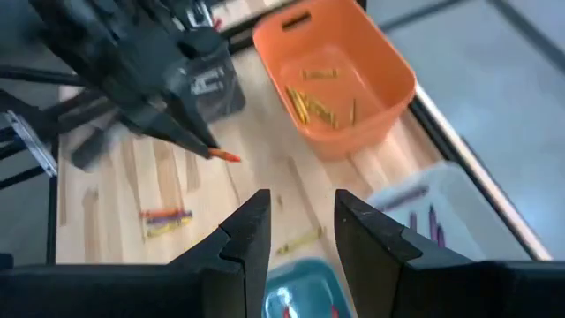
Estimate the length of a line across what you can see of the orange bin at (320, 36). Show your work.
Physical span ≈ 22.1 cm
Edges: (282, 99), (390, 44)
Span in the image = √((390 − 282)² + (99 − 44)²) = 121 px
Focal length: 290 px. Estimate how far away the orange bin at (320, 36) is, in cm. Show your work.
Distance = focal length × physical span ÷ span in the image = 290 × 22.1 ÷ 121 = 53.0 cm
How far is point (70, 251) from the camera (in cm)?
54.5
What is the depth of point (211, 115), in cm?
59.3
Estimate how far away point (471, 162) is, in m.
0.44
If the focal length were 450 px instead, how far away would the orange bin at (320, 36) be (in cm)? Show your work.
Distance = focal length × physical span ÷ span in the image = 450 × 22.1 ÷ 121 = 82.2 cm
